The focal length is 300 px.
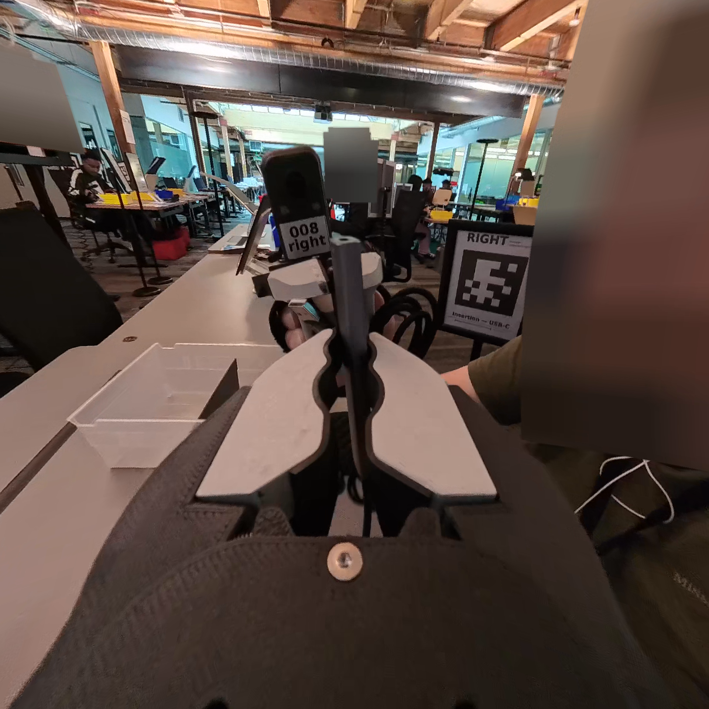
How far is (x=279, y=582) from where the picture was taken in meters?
0.048

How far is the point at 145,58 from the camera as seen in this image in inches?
181.23

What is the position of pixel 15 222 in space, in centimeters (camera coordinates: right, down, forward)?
(-94.5, -36.9, 82.9)

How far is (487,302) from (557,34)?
23.500ft

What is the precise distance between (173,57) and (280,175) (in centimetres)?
688.0

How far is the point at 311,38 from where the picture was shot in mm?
4419

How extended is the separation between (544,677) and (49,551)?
50.2 cm

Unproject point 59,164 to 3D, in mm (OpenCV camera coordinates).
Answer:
(-2131, -1373, 2150)

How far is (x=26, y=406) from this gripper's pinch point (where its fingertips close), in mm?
710

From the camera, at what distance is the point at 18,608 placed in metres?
0.288

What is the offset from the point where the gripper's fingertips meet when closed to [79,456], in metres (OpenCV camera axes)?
(-0.412, 0.162, 0.302)

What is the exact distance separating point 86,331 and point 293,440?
3.910ft

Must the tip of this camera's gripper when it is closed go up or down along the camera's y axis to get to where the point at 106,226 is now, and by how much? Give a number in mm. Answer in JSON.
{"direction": "up", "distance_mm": 1566}

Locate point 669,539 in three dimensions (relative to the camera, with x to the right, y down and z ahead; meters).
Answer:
(0.283, 0.166, 0.267)

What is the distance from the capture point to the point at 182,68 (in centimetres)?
471.9

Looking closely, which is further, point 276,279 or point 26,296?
point 26,296

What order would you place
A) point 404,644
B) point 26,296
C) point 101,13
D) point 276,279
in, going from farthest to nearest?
point 101,13 > point 26,296 > point 276,279 > point 404,644

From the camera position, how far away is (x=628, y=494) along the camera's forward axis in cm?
30.0

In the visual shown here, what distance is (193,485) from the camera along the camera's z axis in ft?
0.216

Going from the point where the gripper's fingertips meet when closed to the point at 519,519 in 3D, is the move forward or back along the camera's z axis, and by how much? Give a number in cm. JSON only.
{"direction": "back", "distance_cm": 8.4}

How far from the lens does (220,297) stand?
1157mm

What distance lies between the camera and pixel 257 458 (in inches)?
2.83

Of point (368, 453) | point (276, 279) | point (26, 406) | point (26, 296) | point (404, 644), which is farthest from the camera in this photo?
point (26, 296)

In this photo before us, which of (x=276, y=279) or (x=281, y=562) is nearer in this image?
(x=281, y=562)

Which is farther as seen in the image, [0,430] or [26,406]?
[26,406]

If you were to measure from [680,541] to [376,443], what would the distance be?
1.194 feet

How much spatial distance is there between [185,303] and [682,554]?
127.1 centimetres
